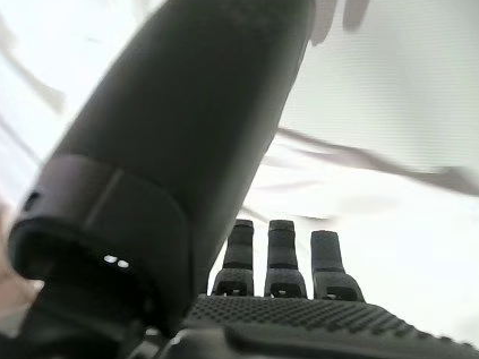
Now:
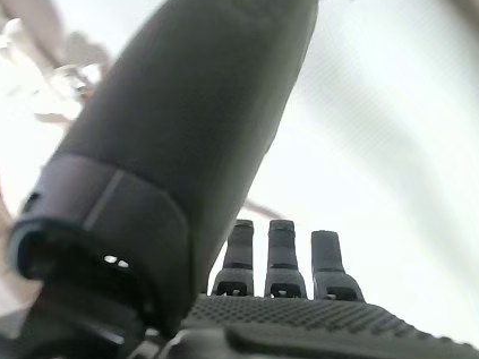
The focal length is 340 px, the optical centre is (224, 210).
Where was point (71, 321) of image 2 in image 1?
on the gripper
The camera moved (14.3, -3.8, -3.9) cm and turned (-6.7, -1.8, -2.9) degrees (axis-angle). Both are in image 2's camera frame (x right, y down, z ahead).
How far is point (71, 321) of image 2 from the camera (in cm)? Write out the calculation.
Same point in image 1: it moves with the camera, so can't triangulate
Depth by eye ~ 4.7 cm
